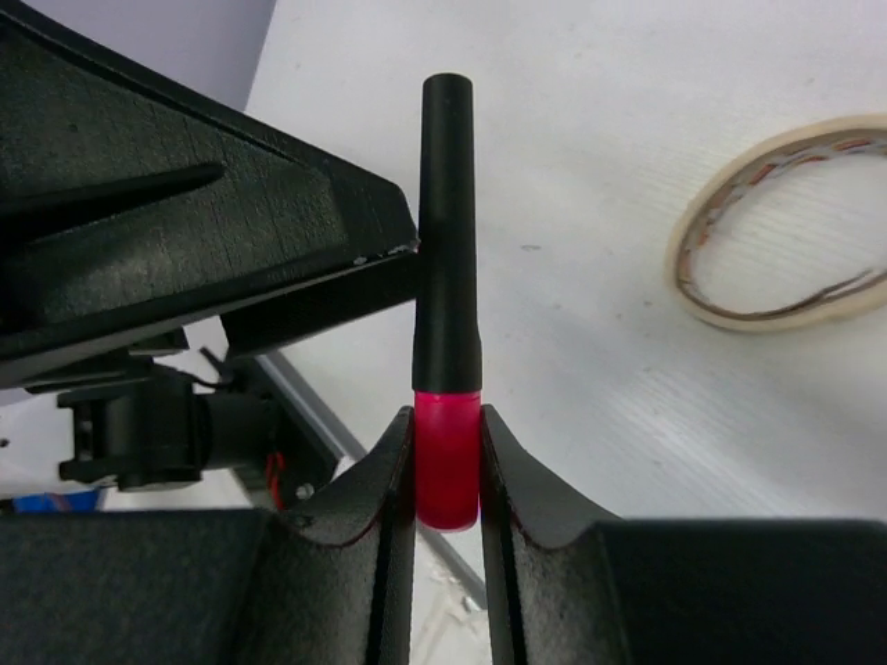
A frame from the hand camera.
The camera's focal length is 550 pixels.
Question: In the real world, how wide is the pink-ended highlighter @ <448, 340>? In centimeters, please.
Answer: 1.4 centimeters

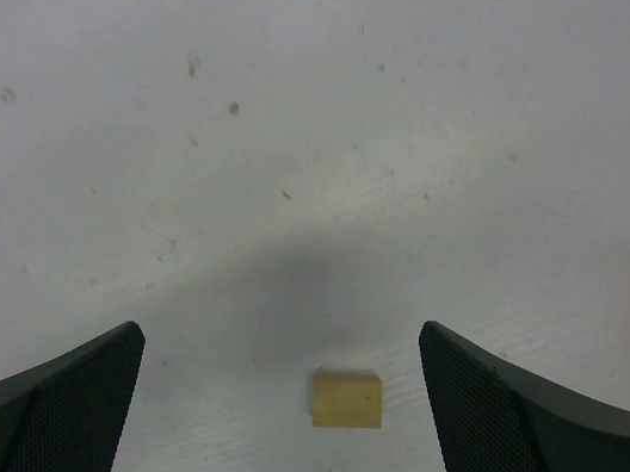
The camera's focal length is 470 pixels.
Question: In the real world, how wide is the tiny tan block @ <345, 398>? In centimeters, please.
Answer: 3.2 centimeters

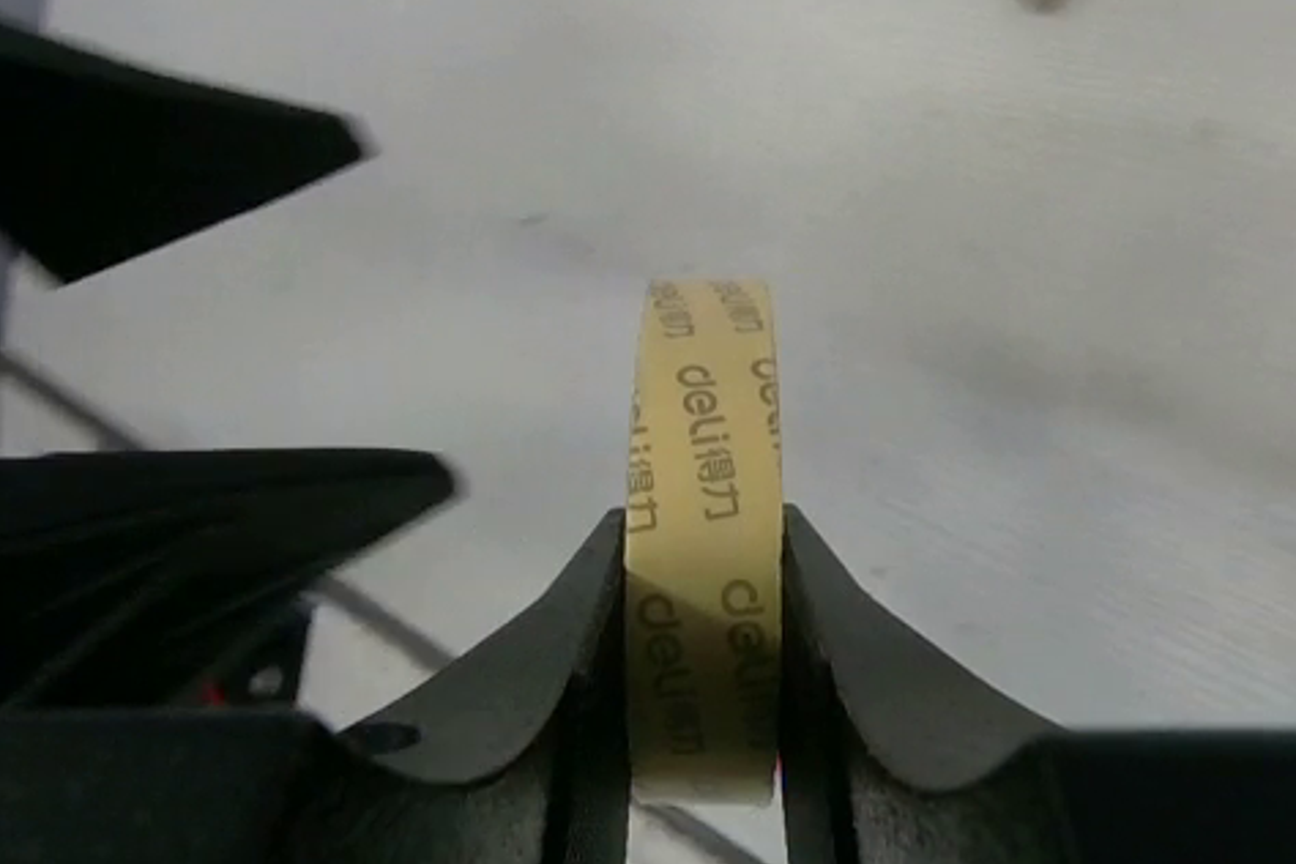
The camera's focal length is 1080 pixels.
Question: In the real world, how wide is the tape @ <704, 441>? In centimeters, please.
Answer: 1.8 centimeters

